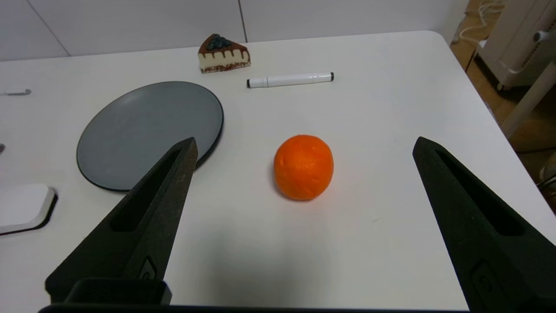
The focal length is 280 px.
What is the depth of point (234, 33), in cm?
58.0
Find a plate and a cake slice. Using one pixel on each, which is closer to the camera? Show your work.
Plate: at (150, 132), depth ≈ 45.1 cm
Cake slice: at (223, 54), depth ≈ 51.9 cm
Comparison: 45.1 < 51.9
Answer: plate
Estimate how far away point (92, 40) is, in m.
0.59
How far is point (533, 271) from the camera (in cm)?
6.7
